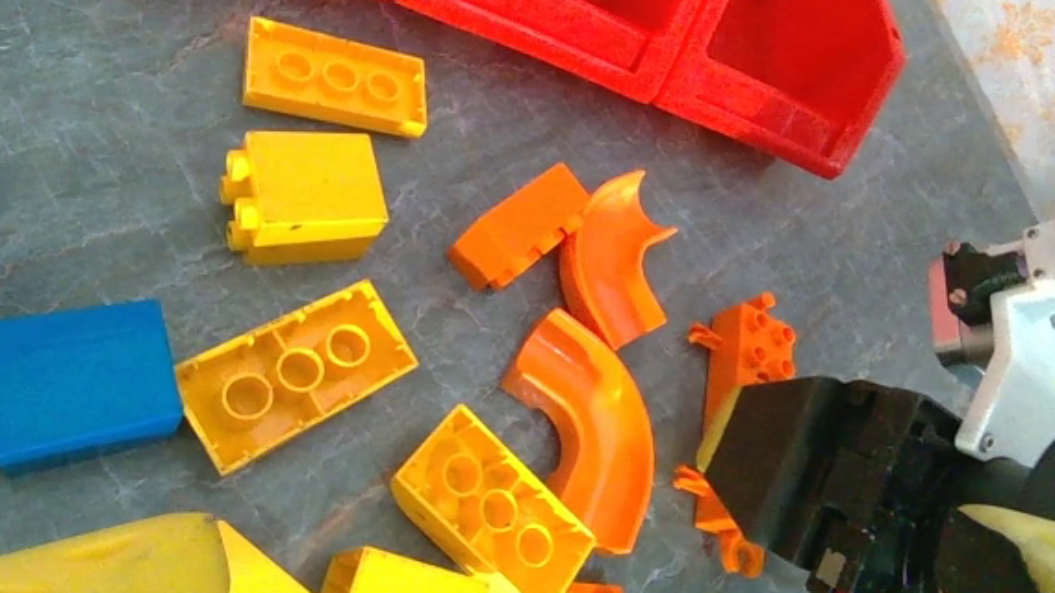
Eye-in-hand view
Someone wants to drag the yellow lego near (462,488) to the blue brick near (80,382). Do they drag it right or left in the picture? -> left
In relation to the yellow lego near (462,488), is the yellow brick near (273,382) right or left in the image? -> left
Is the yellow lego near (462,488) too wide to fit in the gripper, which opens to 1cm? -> yes
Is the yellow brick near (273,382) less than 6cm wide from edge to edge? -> yes
